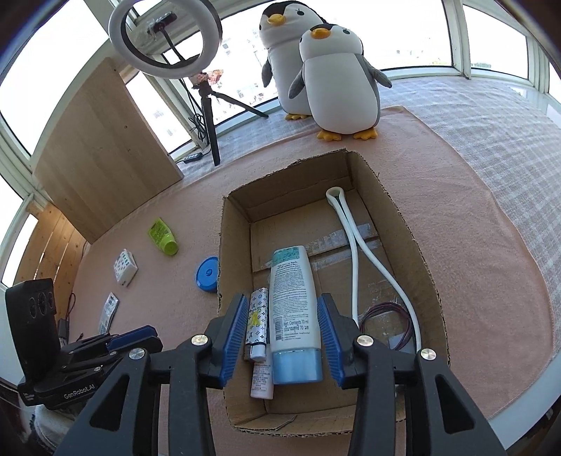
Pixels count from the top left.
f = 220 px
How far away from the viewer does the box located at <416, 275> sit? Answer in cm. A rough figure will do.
15 centimeters

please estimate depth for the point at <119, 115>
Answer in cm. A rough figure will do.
33 centimeters

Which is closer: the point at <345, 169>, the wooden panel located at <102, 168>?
the point at <345, 169>

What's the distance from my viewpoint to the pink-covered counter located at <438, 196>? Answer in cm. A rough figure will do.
22 centimeters

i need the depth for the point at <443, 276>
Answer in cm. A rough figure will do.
17 centimeters

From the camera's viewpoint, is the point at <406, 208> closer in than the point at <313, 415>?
no

